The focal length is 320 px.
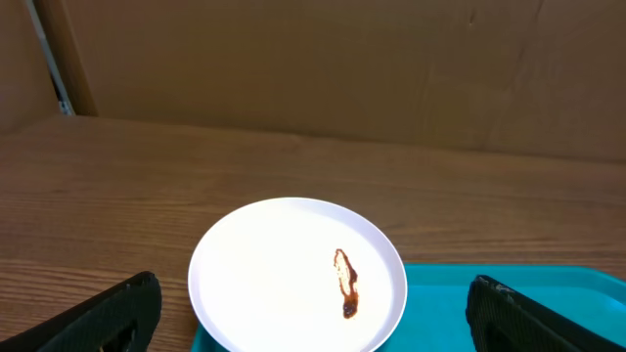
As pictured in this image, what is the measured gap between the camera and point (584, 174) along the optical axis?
0.566 m

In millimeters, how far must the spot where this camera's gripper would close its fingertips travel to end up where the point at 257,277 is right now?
218

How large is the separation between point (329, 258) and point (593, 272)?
27.2 centimetres

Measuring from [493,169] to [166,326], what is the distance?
54.5 centimetres

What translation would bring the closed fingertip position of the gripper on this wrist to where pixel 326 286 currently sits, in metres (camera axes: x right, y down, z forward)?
(0.011, 0.069, 0.200)

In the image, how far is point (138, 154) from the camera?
51.8 cm

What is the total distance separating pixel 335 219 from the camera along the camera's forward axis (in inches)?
13.49

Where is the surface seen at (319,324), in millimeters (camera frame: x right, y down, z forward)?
(4, 123, 264)

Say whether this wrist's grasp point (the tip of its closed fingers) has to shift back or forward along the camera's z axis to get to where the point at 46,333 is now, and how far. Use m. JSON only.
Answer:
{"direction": "back", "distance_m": 0.036}

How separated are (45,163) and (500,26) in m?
0.739

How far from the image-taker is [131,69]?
61.7 centimetres

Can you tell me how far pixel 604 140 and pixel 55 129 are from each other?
3.384ft

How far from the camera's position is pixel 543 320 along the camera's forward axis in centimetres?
6.7

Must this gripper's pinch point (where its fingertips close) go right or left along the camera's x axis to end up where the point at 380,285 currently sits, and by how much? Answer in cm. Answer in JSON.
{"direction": "right", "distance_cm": 6.0}

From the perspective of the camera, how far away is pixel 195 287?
10.08 inches

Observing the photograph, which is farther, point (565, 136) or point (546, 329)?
point (565, 136)

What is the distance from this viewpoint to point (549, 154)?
61.7 centimetres

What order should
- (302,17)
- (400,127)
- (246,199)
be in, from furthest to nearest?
(400,127)
(302,17)
(246,199)

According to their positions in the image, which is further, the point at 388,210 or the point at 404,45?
the point at 404,45

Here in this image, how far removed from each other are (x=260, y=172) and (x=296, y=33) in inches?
9.73

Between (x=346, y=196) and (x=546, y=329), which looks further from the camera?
(x=346, y=196)

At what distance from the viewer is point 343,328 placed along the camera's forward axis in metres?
0.262

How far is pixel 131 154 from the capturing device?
51.9cm

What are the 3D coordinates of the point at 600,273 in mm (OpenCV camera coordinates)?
(293, 99, 323)

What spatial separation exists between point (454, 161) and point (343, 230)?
33.5 cm

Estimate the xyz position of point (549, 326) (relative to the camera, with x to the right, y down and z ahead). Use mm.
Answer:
(48, 31, 65)

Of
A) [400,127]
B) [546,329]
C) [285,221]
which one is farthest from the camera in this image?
[400,127]
